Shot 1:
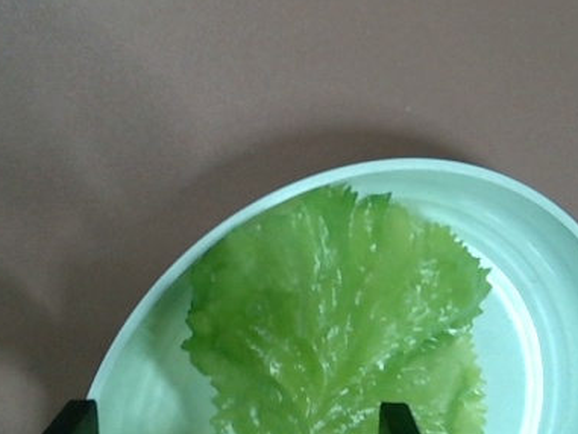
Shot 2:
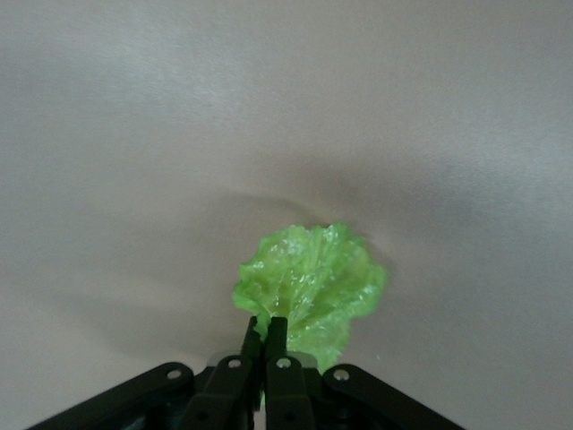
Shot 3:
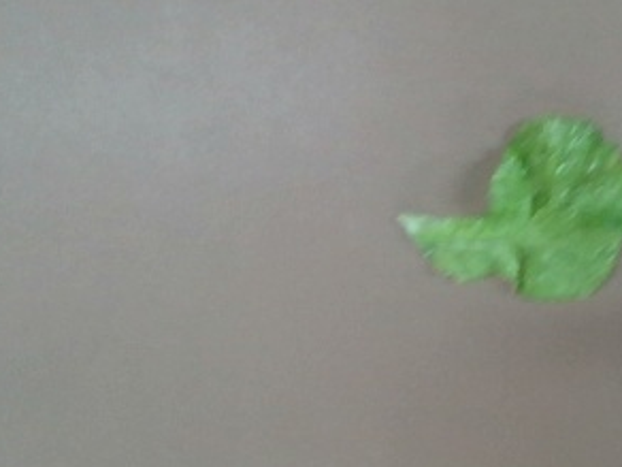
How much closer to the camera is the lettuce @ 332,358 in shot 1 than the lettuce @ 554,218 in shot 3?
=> 15.4 in.
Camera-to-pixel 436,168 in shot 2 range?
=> About 7.8 in.
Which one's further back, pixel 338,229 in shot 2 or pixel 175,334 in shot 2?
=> Pixel 175,334 in shot 2.
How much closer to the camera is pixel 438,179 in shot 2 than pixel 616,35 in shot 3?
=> 13.9 in.
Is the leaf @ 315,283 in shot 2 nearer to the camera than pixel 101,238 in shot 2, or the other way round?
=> The leaf @ 315,283 in shot 2.
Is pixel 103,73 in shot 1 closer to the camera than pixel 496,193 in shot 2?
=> Yes.
